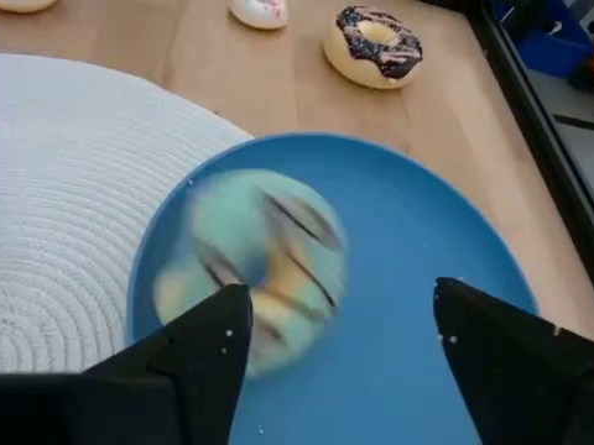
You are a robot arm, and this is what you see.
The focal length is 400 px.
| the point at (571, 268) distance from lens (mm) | 276 |
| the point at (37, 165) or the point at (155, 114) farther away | point at (155, 114) |
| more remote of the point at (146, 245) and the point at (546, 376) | point at (146, 245) |
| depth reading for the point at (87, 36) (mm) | 279 |
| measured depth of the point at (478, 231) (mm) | 228 |
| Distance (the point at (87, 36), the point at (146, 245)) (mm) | 195 |
